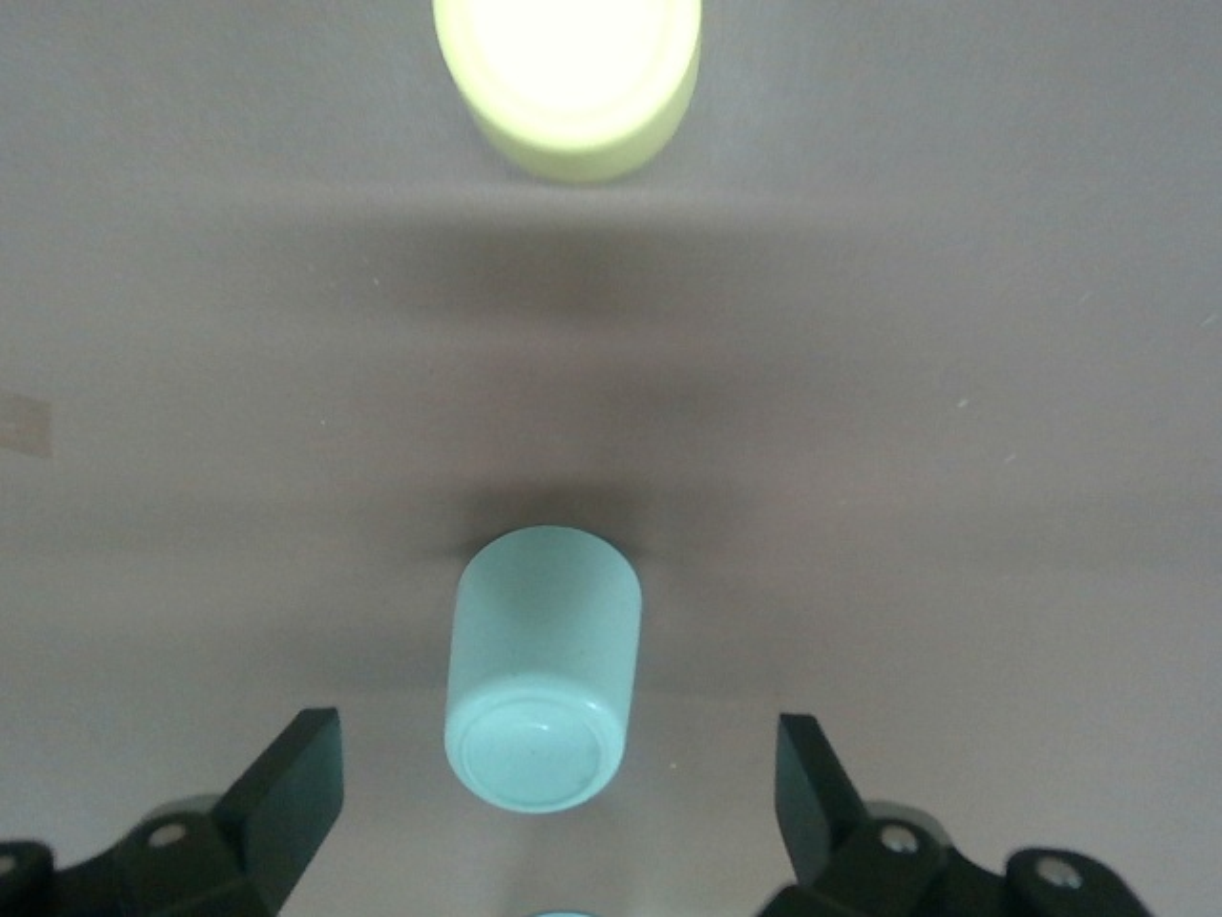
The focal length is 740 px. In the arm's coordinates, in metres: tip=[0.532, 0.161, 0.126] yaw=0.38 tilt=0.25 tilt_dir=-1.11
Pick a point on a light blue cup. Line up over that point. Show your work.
Light blue cup: at (548, 597)
Where the gripper would land: (577, 494)
Offset right in the image: about -0.009 m
Offset up in the image: about -0.021 m
Image right, in the arm's axes = (cos(yaw), sin(yaw)) = (cos(0.38), sin(0.38)) = (0.929, 0.371)
Image up, in the arm's axes = (-sin(yaw), cos(yaw)) = (-0.371, 0.929)
Move = offset right * image right + offset up * image up = -0.009 * (0.929, 0.371) + (-0.021) * (-0.371, 0.929) = (-0.001, -0.023) m
New position = tip + move = (0.532, 0.161) + (-0.001, -0.023) = (0.531, 0.138) m
Length of the move = sqrt((-0.001)^2 + (-0.023)^2) = 0.023 m
Lined up to begin with (within 0.02 m)? 0.023 >= 0.02, so no
